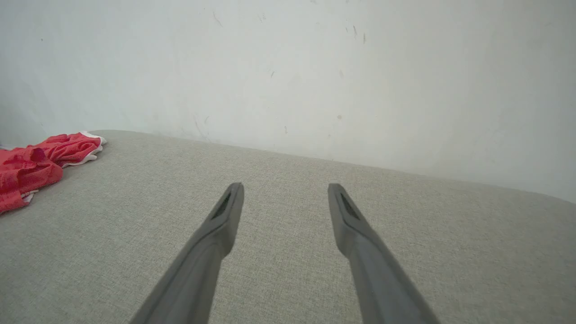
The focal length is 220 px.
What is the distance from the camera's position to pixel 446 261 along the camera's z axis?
0.22 metres

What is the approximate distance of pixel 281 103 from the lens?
1.641 ft

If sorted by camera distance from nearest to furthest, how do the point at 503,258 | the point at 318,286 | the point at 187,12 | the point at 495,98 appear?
the point at 318,286 < the point at 503,258 < the point at 495,98 < the point at 187,12

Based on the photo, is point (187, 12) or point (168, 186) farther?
point (187, 12)

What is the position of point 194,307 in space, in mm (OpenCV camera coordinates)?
(-25, 40, 60)

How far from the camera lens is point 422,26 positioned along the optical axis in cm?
34.9

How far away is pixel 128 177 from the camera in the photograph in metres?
0.34

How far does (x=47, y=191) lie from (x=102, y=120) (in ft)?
1.77

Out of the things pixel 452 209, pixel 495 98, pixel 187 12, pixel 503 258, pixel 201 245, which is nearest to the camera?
pixel 201 245

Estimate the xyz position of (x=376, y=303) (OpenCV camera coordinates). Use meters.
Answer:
(0.024, 0.038, 0.058)

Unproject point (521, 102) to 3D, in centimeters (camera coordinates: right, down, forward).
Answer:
(40.2, -10.2, 35.8)

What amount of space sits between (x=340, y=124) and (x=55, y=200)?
1.624 feet

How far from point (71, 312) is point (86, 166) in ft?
0.91

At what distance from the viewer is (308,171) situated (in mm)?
370

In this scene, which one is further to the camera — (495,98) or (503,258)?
(495,98)

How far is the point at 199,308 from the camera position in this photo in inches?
2.43

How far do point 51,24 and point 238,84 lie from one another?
0.59m

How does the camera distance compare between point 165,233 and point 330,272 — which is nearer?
point 330,272

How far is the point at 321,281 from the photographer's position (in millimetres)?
201

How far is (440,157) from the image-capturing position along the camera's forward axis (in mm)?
451

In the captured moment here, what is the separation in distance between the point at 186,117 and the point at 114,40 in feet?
0.85

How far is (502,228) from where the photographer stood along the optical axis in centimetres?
26.4

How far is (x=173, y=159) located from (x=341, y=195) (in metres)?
0.37
